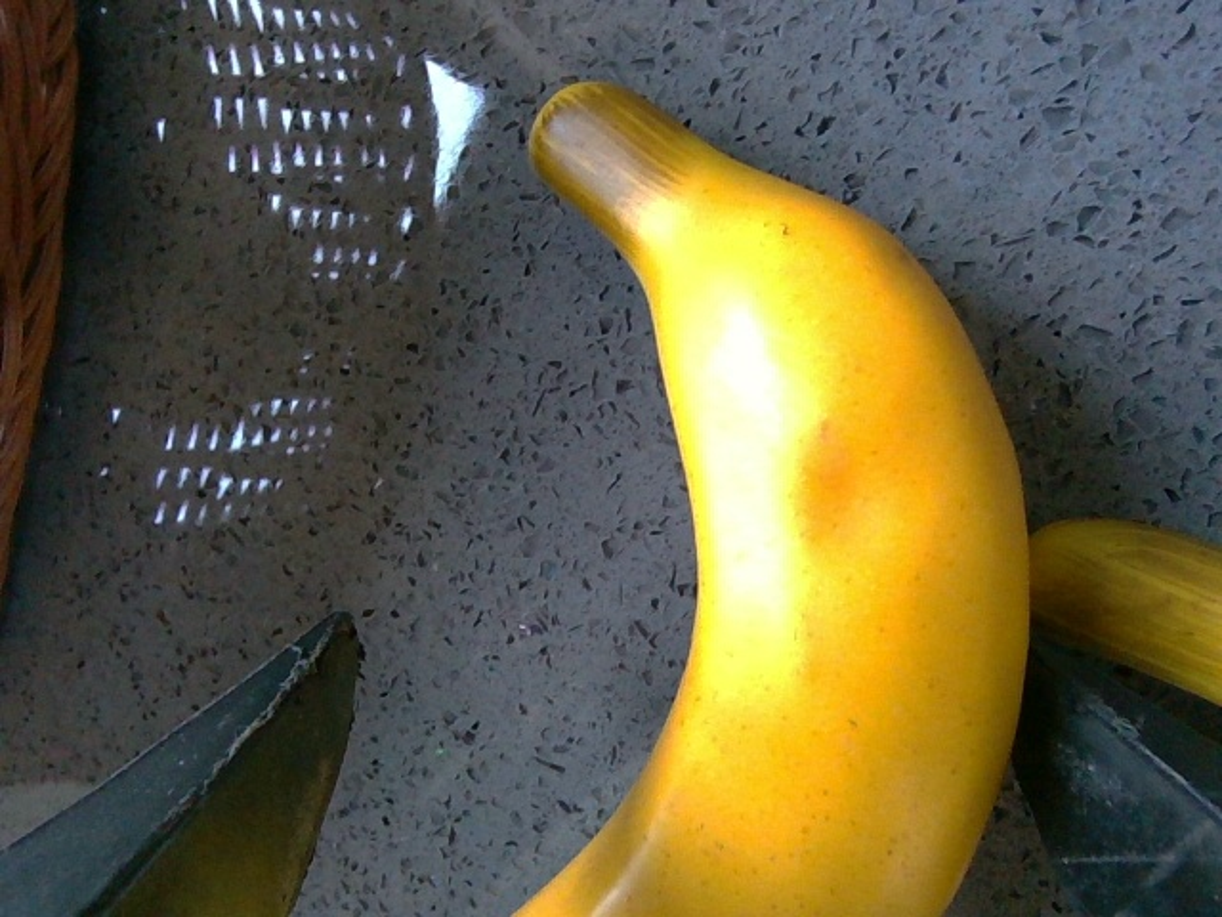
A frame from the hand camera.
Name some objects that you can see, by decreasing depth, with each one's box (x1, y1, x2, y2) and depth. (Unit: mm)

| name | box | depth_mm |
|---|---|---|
| brown wicker basket | [0, 0, 78, 585] | 135 |
| yellow banana | [1031, 520, 1222, 705] | 90 |
| yellow banana | [519, 84, 1027, 917] | 77 |

